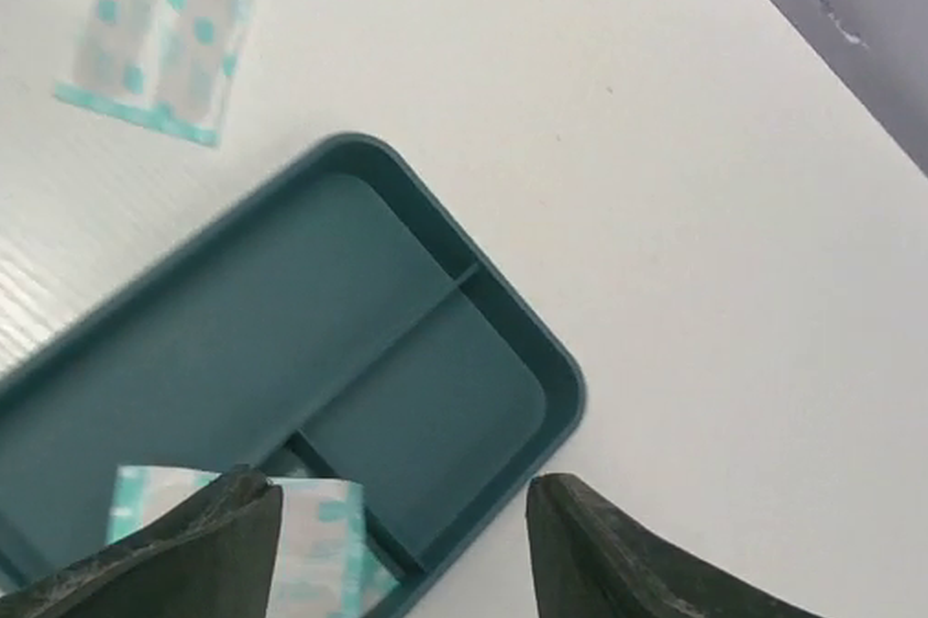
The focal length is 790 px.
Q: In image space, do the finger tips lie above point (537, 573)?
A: yes
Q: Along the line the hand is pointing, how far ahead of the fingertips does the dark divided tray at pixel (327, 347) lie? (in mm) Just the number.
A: 143
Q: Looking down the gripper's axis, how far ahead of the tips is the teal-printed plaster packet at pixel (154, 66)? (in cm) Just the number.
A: 23.1
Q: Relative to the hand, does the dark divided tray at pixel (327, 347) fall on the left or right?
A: left
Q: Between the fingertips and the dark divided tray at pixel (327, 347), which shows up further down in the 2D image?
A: the fingertips
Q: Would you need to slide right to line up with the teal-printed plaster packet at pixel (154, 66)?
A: no
